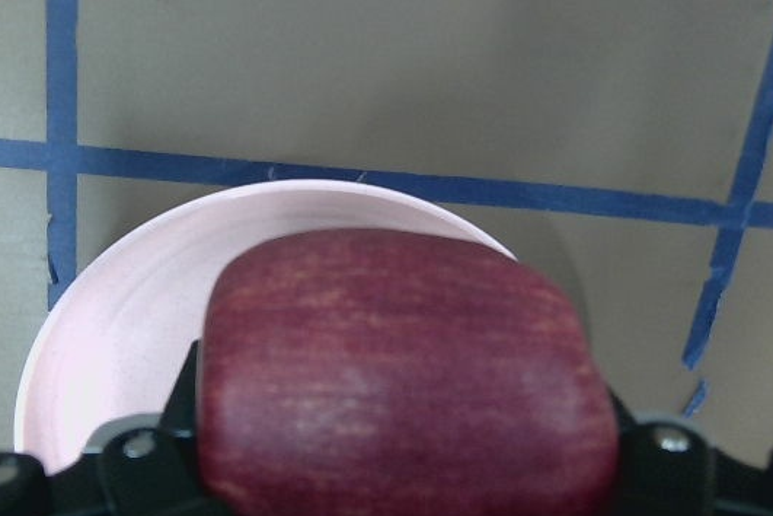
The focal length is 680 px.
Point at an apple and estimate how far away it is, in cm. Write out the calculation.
Location: (402, 394)
Endpoints: (198, 393), (607, 393)
Span in pixels = 607 − 198 = 409 px
Real span ≈ 6.9 cm
Distance from the camera = focal length × real span ÷ span in pixels = 680 × 6.9 ÷ 409 = 11.5 cm
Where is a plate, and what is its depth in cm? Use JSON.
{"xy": [111, 346], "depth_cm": 24.2}
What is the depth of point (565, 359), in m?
0.12
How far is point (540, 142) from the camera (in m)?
0.24
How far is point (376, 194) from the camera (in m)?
0.21
